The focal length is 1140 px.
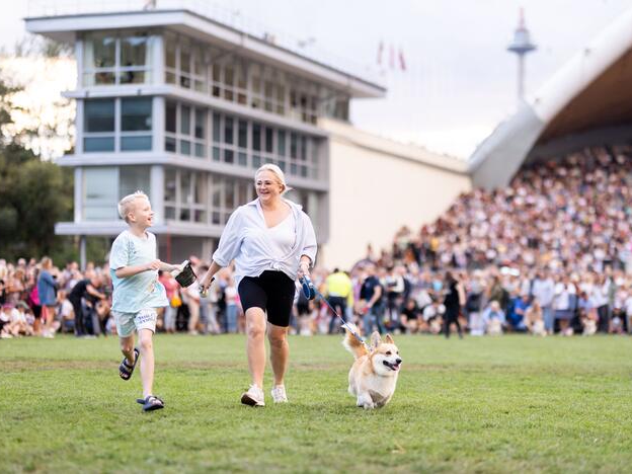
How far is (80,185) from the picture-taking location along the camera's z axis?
41187 millimetres

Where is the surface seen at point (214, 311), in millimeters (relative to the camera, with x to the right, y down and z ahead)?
(-2569, 1879, 28826)

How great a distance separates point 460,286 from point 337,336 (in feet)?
10.3

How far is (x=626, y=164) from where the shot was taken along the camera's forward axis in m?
58.7

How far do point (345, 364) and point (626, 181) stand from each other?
4211 centimetres

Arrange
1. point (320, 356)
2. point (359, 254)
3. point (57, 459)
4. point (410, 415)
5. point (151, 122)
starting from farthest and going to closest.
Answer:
point (359, 254) > point (151, 122) > point (320, 356) > point (410, 415) > point (57, 459)

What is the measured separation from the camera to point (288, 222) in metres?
9.33

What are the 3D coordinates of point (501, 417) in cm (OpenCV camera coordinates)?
(145, 141, 889)

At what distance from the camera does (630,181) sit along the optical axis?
55.2 m

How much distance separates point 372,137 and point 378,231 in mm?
4465

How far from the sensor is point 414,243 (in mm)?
45866

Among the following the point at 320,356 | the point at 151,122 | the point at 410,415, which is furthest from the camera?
the point at 151,122

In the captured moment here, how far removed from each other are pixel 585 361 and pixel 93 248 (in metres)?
29.6

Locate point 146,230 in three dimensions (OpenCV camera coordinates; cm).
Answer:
(-139, -5, 935)

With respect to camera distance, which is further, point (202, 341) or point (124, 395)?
point (202, 341)

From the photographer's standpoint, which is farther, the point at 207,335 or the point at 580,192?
the point at 580,192

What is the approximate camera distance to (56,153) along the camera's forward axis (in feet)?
180

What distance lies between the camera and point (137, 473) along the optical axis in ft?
19.9

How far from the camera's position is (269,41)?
4505cm

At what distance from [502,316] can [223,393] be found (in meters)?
20.6

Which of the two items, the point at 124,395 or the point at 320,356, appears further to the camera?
the point at 320,356

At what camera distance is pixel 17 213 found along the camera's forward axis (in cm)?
5005

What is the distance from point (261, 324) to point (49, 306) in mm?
16117
